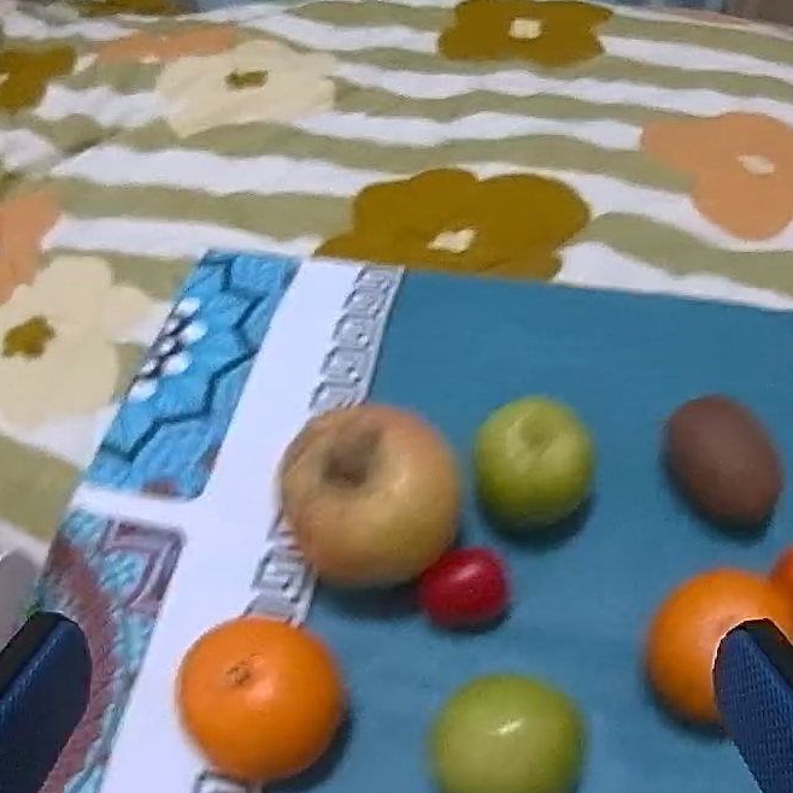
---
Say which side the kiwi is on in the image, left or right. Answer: Right
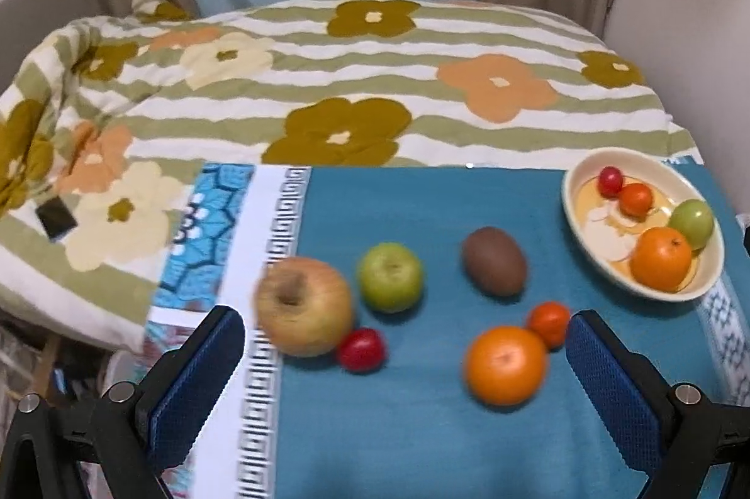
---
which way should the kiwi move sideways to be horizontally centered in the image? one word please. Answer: Left
